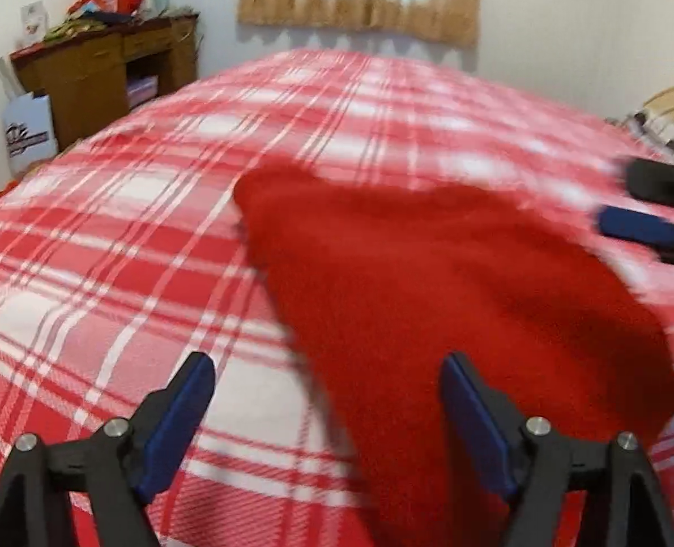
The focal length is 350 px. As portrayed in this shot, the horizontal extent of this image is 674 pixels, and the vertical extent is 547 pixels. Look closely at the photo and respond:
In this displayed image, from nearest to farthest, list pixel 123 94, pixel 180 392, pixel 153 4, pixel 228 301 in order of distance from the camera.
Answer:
1. pixel 180 392
2. pixel 228 301
3. pixel 123 94
4. pixel 153 4

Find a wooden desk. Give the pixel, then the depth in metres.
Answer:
[109,71], 1.151 metres

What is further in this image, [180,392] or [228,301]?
[228,301]

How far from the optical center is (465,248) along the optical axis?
0.600ft

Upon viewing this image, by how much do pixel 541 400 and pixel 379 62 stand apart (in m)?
1.170

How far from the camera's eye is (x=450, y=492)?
0.101 meters

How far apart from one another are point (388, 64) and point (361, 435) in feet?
3.749

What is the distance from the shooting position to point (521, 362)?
129 mm

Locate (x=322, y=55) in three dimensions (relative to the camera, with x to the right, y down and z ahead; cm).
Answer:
(-4.4, -74.9, 101.9)

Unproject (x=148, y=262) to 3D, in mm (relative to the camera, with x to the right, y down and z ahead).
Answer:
(-125, -7, 205)

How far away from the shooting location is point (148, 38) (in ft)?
4.375

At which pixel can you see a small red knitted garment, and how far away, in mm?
(448, 308), 148 mm

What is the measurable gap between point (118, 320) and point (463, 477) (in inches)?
7.25

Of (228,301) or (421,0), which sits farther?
(421,0)

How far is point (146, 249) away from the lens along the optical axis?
0.700 ft

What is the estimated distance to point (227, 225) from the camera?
24.6cm

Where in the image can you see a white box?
(28, 136)

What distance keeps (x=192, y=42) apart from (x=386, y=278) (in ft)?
7.766

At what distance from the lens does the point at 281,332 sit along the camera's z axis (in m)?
0.182

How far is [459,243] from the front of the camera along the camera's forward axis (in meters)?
0.191
